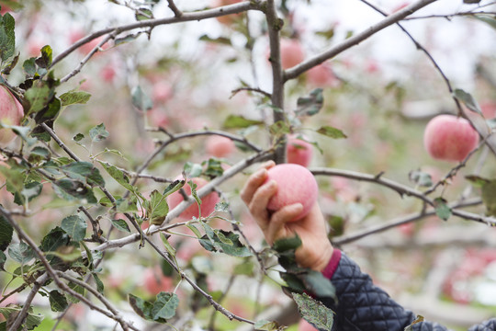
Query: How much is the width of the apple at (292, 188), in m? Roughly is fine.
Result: 0.08 meters
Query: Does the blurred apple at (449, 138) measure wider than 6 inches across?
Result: no
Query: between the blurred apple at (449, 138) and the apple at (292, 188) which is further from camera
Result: the blurred apple
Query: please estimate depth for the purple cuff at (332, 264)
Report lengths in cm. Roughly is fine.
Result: 102 centimeters
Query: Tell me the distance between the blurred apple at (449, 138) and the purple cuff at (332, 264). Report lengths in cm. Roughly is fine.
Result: 36 centimeters
